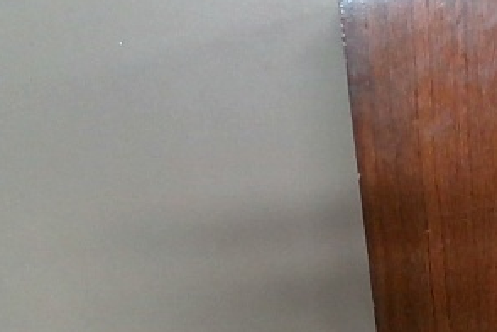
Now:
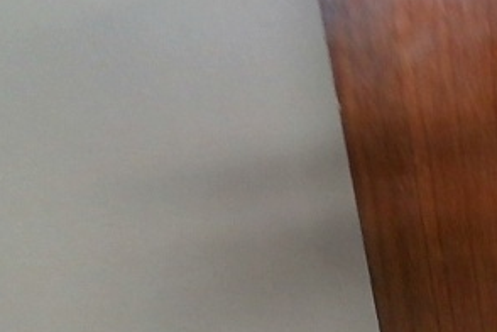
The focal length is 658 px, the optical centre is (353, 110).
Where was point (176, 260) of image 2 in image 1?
[179, 314]
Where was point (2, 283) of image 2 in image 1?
[4, 328]
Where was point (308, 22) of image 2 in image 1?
[326, 90]
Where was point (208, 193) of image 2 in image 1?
[217, 250]
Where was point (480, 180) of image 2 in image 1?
[491, 256]
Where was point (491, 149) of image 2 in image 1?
out of view
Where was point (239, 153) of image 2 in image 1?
[250, 212]
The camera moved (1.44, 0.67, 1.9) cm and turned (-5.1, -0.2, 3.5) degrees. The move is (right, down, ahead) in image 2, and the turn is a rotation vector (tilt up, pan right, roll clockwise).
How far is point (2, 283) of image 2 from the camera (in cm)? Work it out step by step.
Match in image 1: (4, 328)
Lens distortion: small
With the camera's turn undone = (4, 328) rotated by (5.1, 0.2, -3.5) degrees = (28, 284)
Disparity in x = 28 - 2 = 26 px
Pixels from centre = 28 - 353 = -325 px
Depth = (focal length * move right - pixels from centre * move ahead) / disparity = (658 * 1.44 - (-325) * 1.9) / 26 = (947.52 - (-617.5)) / 26 = 1565.02 / 26 = 60.2 cm
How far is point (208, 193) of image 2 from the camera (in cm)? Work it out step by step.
Match in image 1: (217, 250)
Lens distortion: small
With the camera's turn undone = (217, 250) rotated by (5.1, 0.2, -3.5) degrees = (228, 198)
Disparity in x = 228 - 208 = 20 px
Pixels from centre = 228 - 353 = -125 px
Depth = (focal length * move right - pixels from centre * move ahead) / disparity = (658 * 1.44 - (-125) * 1.9) / 20 = (947.52 - (-237.5)) / 20 = 1185.02 / 20 = 59.3 cm
